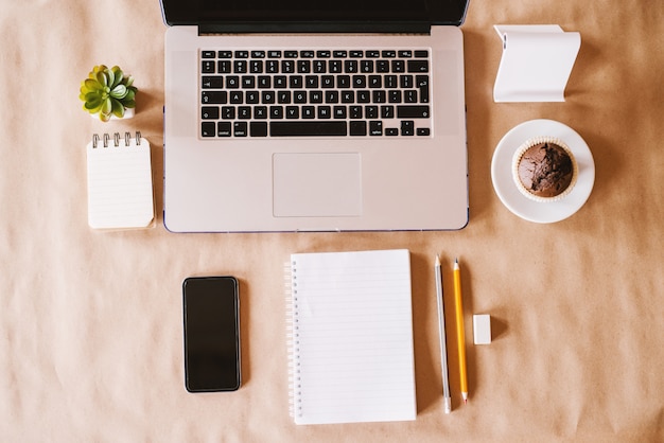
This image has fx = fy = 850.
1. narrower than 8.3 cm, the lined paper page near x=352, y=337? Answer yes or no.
no
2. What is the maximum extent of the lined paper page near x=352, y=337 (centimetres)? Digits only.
20.4
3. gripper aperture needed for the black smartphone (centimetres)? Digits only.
6.6
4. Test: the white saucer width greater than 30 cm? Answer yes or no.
no
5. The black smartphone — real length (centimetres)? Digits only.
14.0
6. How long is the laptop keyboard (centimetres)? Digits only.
27.9
